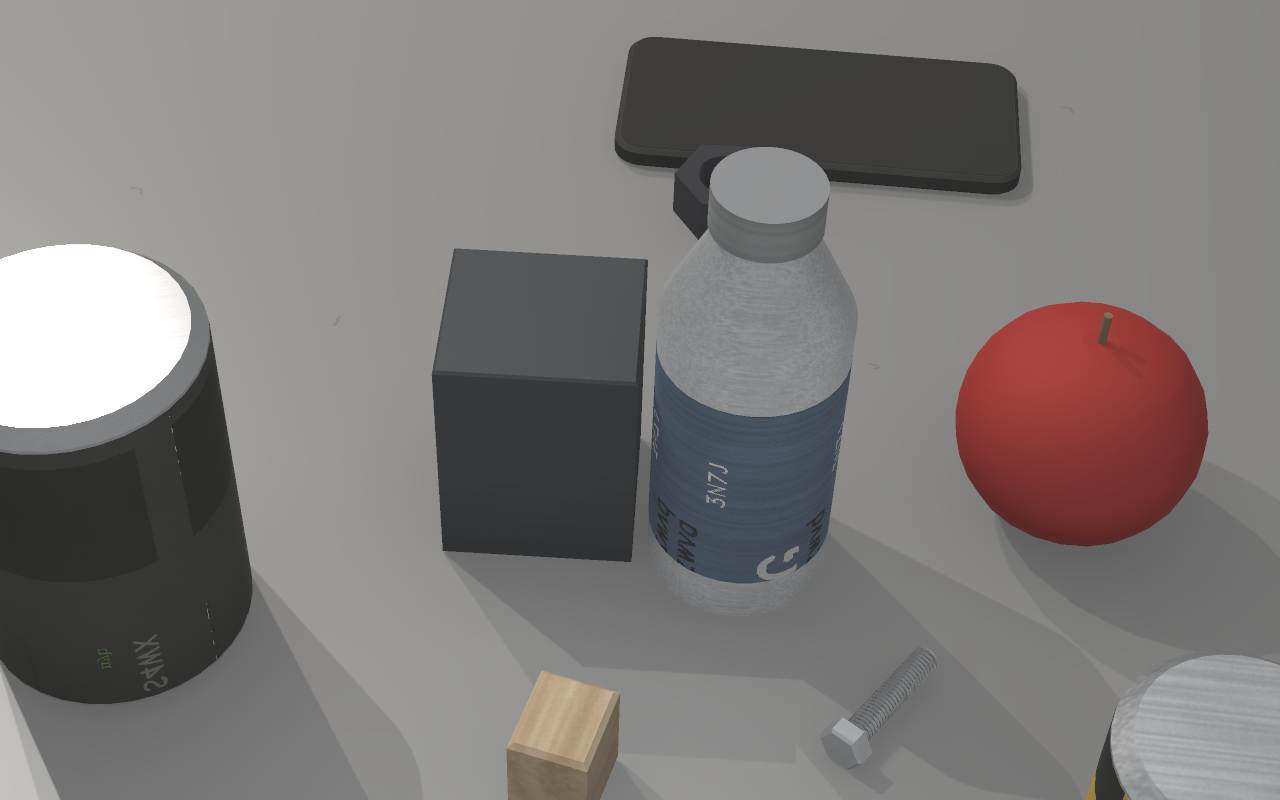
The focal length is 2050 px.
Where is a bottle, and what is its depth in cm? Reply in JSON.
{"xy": [750, 391], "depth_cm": 52.8}
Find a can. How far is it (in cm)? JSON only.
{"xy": [113, 480], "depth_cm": 50.2}
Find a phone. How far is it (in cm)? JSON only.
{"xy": [825, 112], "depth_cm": 74.7}
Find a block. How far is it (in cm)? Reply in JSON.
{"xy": [540, 404], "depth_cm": 56.0}
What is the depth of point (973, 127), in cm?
74.4
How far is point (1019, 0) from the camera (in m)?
0.815
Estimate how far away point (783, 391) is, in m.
0.529
